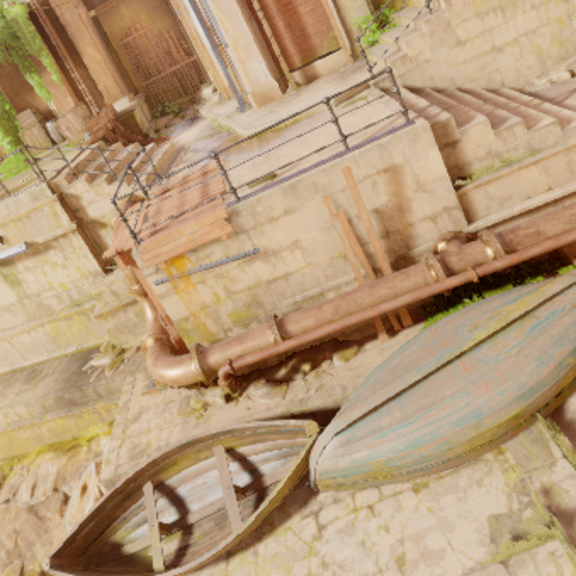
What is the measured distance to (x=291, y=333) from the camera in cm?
967

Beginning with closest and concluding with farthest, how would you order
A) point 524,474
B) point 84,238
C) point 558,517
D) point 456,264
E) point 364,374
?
point 558,517 → point 524,474 → point 456,264 → point 364,374 → point 84,238

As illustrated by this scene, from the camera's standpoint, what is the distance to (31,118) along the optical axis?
16433 mm

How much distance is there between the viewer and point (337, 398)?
978 centimetres

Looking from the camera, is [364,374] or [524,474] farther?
[364,374]

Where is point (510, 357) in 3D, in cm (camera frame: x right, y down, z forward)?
(282, 81, 811)

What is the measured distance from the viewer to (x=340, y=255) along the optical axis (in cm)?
981

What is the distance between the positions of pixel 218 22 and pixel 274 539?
35.8ft

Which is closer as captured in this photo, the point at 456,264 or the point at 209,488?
the point at 456,264

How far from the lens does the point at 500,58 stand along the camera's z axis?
11398mm

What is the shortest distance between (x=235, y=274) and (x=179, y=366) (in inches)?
76.2

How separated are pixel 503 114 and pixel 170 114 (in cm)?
1208

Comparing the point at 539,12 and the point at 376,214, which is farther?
the point at 539,12

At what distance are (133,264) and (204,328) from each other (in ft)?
5.91

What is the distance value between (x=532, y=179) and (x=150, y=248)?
6426 mm

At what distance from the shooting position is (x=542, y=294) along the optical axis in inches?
324

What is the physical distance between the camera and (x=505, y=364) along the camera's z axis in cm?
811

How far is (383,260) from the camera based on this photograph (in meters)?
9.66

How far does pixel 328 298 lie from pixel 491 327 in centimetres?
284

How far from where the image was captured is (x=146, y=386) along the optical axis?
11918 millimetres

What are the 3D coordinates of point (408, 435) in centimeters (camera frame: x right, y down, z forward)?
(150, 187, 815)

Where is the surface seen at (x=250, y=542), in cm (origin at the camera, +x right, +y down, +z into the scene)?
(-68, 384, 932)

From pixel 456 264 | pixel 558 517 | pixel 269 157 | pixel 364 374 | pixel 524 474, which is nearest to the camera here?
pixel 558 517
